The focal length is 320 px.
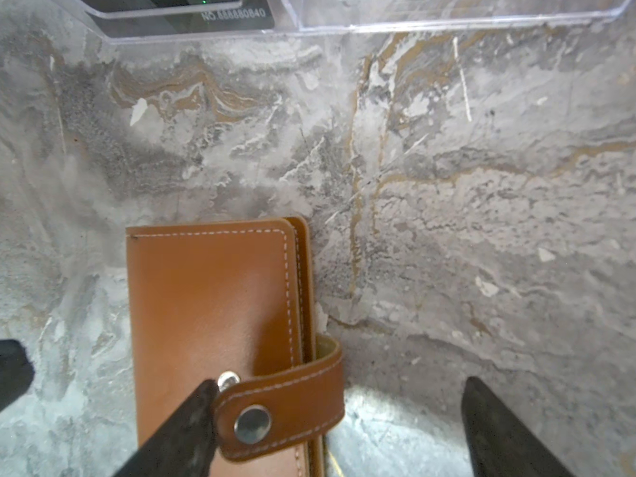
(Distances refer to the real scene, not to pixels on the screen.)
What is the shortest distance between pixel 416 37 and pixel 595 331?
102mm

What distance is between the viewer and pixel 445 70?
9.9 cm

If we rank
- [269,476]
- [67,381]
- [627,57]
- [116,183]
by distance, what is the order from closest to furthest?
[627,57] → [269,476] → [116,183] → [67,381]

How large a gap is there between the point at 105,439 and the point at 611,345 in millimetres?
211

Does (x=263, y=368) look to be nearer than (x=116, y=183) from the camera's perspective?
Yes

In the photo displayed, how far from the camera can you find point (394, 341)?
0.367 feet

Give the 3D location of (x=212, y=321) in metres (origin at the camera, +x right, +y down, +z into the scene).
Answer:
(-0.036, 0.027, 0.116)

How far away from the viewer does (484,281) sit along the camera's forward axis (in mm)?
100

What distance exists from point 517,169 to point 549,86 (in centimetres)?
2.5

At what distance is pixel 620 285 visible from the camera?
0.286 feet

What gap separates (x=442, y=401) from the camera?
108mm

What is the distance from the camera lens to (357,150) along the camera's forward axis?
0.111m

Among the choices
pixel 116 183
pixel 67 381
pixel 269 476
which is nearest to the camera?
pixel 269 476

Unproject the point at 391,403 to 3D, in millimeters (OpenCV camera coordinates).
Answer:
(26, 54, 114)

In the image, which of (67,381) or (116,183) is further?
(67,381)

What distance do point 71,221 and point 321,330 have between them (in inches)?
5.35

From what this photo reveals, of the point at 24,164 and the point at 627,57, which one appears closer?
the point at 627,57

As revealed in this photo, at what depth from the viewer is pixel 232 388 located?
91mm

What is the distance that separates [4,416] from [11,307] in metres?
0.058

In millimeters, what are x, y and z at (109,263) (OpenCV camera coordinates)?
(-97, 10, 158)

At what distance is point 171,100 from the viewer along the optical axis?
0.456ft

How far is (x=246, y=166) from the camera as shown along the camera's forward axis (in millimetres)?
128

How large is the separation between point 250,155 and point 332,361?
7.8 centimetres
